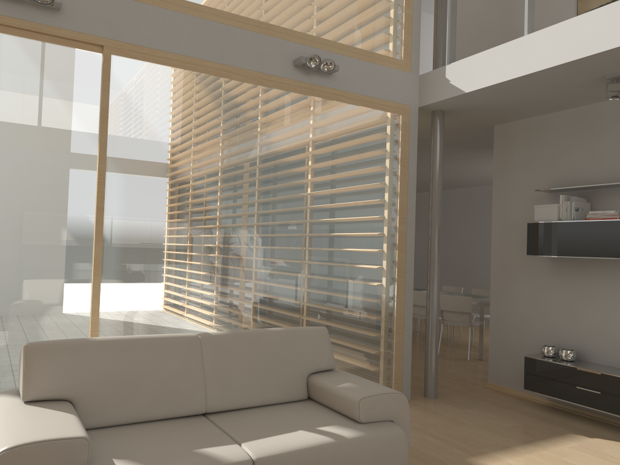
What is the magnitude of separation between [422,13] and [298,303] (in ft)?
21.8

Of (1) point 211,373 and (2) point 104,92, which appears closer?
(1) point 211,373

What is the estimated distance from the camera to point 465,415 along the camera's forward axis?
451cm

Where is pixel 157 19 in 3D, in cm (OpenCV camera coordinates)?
(-107, -149, 374)

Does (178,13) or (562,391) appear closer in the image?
(178,13)

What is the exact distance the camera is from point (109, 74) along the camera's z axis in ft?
11.7

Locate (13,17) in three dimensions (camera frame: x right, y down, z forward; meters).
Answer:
(-1.81, -1.31, 3.29)

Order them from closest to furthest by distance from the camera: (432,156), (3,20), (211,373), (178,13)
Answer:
1. (211,373)
2. (3,20)
3. (178,13)
4. (432,156)

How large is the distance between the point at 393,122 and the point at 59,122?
2764 mm

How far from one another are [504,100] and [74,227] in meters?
3.61

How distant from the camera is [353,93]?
461 cm

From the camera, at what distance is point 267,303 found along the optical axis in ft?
13.7

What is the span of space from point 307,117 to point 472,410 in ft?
9.41

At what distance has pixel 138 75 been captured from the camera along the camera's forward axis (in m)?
3.67

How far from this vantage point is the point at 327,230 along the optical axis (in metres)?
4.46

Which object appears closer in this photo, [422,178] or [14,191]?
[14,191]

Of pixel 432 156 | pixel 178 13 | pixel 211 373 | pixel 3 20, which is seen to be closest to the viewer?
pixel 211 373

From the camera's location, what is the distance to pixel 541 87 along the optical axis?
4.29 metres

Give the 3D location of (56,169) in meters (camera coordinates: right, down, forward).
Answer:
(-1.62, -0.40, 3.43)

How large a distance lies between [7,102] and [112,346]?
1.69 metres

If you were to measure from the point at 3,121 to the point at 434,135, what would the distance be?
354 centimetres

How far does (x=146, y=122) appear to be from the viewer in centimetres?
370

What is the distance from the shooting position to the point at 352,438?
2.68m
